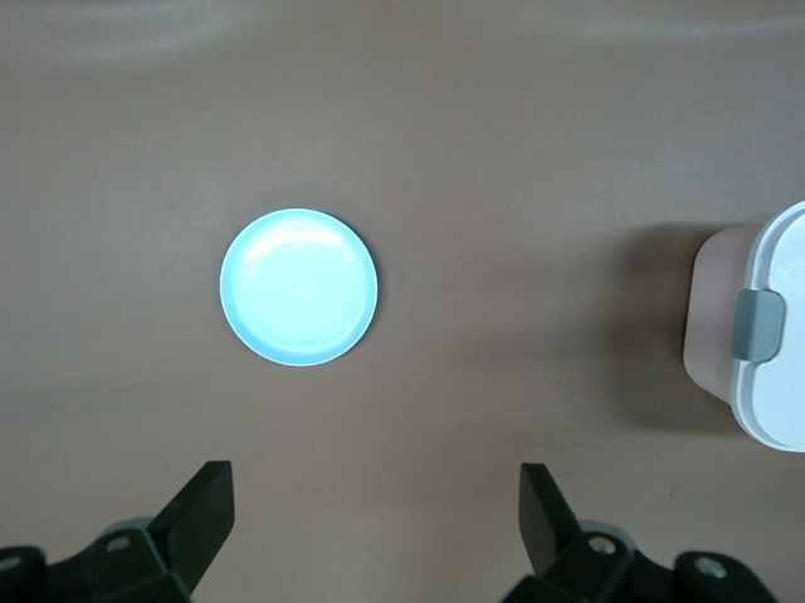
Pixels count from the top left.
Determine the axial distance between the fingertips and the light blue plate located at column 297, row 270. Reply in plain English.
In the gripper's forward direction, the gap from the tips to the light blue plate located at column 297, row 270 measures 426 millimeters.
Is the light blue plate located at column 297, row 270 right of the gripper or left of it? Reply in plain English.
Horizontally, the light blue plate located at column 297, row 270 is offset from the gripper to the left.
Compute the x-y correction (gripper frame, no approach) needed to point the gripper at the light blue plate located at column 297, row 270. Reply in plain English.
The sideways and vertical offset from the gripper's axis to the light blue plate located at column 297, row 270 is 121 millimeters to the left and 68 millimeters up.
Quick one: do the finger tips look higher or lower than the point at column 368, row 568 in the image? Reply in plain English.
The finger tips are higher in the image.
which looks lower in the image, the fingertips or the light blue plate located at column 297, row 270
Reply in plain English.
The fingertips are lower in the image.
